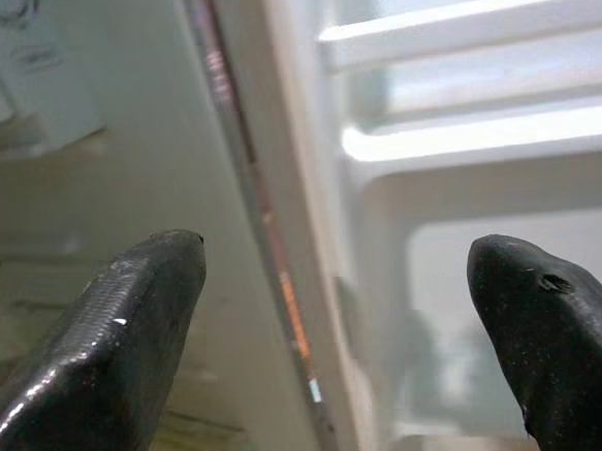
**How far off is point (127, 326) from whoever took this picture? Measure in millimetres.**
Roughly 63 mm.

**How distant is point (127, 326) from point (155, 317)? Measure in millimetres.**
Roughly 8 mm.

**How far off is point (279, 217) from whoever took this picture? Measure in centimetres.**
Roughly 29.1 cm.

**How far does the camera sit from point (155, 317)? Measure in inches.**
Roughly 2.8 in.

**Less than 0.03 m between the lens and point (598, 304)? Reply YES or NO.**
NO.

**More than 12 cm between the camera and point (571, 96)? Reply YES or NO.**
YES.

